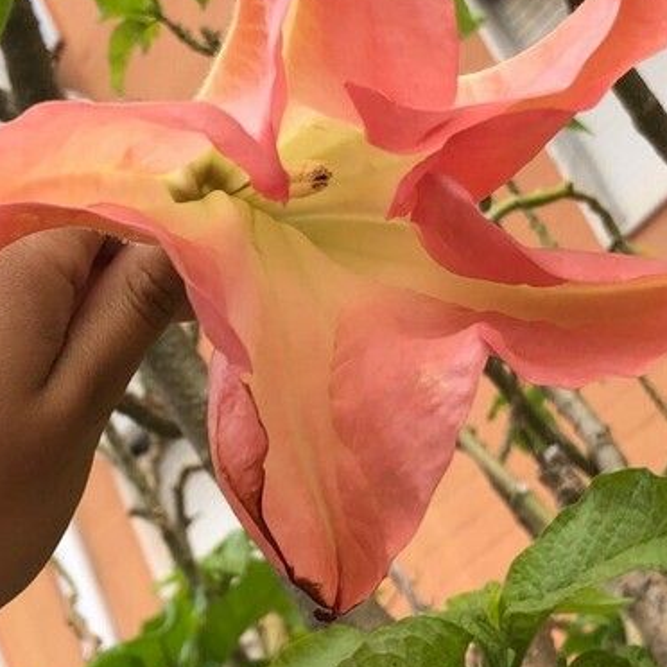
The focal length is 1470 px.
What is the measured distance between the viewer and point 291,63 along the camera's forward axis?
0.32 m

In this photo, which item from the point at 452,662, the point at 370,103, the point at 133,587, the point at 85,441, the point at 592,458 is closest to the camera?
the point at 370,103

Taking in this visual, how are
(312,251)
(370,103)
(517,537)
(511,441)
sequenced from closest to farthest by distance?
(370,103), (312,251), (511,441), (517,537)

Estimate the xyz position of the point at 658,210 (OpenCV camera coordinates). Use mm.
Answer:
(487, -184, 2185)

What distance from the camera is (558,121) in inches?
12.5

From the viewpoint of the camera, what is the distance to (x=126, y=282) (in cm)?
41

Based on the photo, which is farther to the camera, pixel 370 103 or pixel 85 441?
pixel 85 441

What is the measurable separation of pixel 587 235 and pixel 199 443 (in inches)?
61.8

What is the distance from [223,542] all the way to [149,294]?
0.91m

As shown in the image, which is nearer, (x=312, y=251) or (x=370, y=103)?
(x=370, y=103)

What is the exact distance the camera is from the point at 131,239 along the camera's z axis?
327 mm

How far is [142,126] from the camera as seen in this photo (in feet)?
0.97

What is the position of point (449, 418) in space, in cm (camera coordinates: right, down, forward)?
(3, 2, 32)

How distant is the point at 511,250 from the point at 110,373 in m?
0.15

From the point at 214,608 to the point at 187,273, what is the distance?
802 mm

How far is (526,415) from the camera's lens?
95 centimetres

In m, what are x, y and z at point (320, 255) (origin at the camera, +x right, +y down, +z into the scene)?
(0.00, -0.02, 0.35)

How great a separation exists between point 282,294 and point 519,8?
6.77ft

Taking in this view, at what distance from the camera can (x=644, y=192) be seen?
2198 mm

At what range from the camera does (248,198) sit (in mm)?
333

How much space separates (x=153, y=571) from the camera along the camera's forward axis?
3.79 meters

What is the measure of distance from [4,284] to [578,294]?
167 mm
